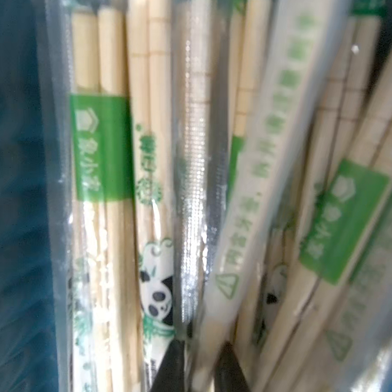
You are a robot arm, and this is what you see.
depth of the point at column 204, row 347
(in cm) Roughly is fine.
About 8 cm.
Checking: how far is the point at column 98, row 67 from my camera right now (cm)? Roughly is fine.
About 7 cm.
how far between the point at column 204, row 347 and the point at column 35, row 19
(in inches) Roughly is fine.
About 4 in.
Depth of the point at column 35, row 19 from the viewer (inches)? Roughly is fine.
About 3 in.
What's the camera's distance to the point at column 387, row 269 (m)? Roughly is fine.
About 0.06 m.
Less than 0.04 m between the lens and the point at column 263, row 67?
No.
